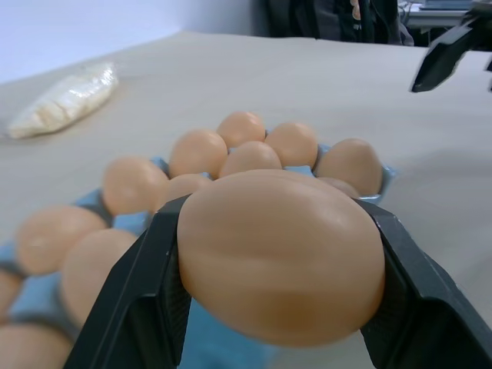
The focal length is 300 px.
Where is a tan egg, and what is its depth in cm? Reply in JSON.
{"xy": [280, 254], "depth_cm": 6.2}
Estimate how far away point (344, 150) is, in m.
0.191
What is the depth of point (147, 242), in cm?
6.8
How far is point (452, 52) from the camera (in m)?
0.191
